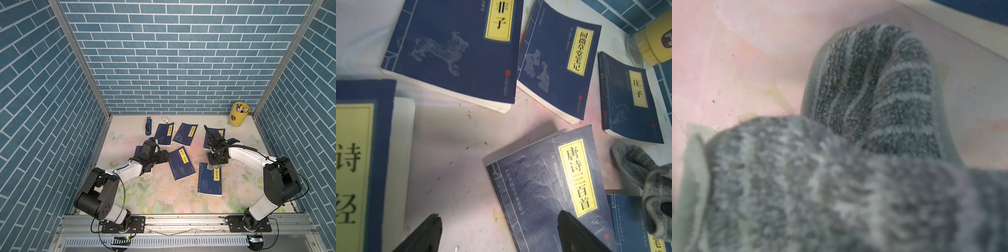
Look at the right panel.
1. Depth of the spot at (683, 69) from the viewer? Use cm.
Approx. 13.1 centimetres
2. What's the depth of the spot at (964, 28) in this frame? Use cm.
Approx. 12.0 centimetres
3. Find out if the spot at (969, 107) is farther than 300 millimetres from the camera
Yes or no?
No
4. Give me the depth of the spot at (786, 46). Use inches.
Approx. 5.0 inches
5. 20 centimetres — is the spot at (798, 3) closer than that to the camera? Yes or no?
Yes
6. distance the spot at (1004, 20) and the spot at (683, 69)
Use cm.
Approx. 16.4 centimetres
